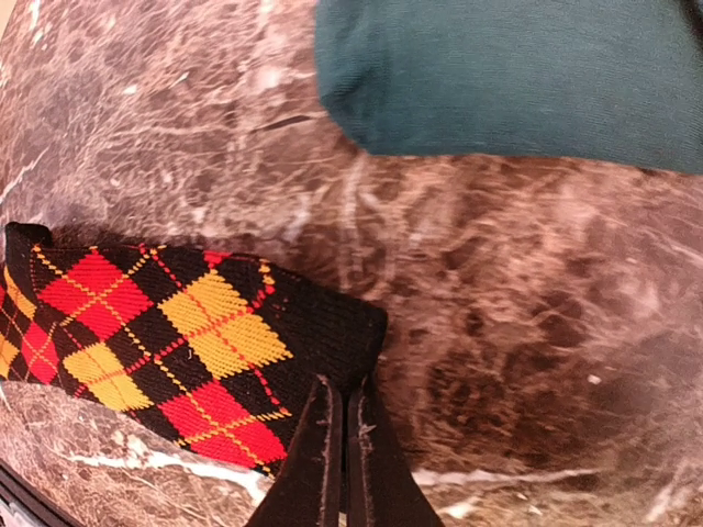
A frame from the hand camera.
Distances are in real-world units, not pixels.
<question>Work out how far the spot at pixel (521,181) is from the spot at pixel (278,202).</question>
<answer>72 millimetres</answer>
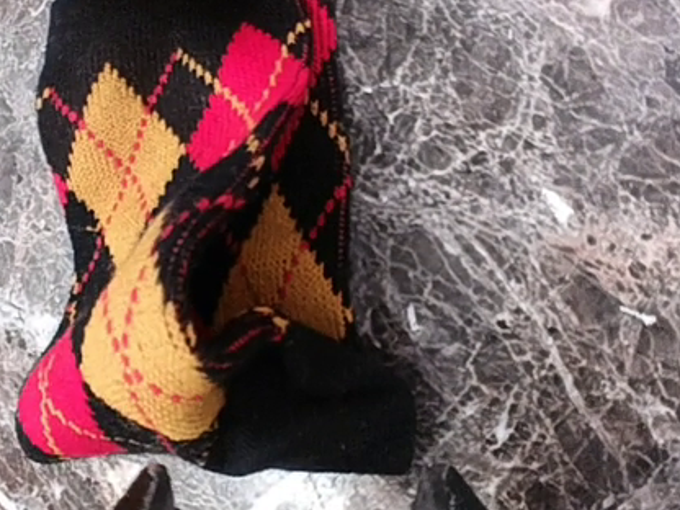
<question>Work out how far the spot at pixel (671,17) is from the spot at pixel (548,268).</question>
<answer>70 millimetres</answer>
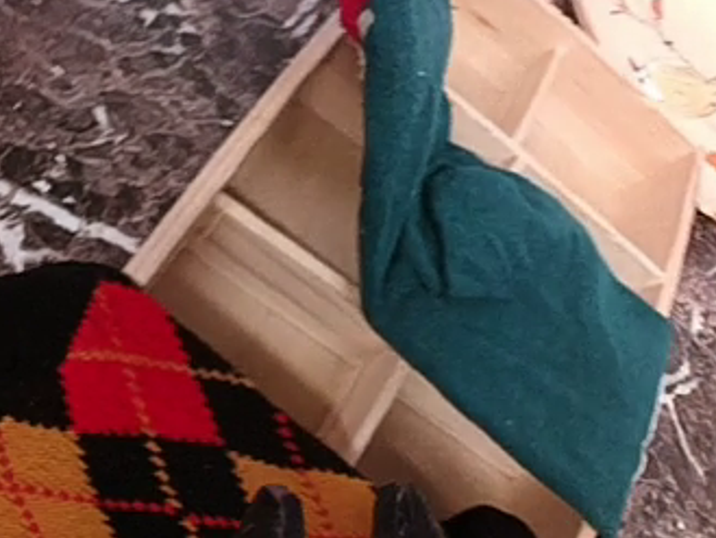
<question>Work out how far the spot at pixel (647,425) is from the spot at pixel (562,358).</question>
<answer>44 millimetres</answer>
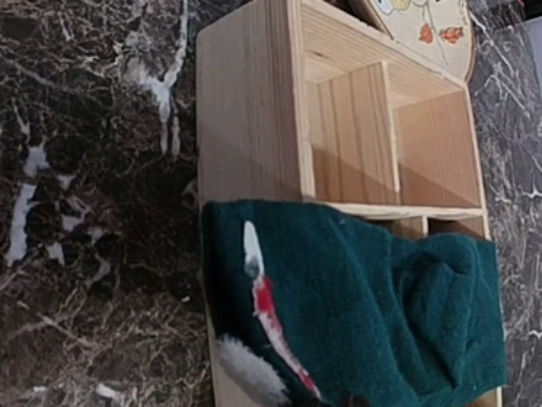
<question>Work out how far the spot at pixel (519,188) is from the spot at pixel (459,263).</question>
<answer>340 millimetres</answer>
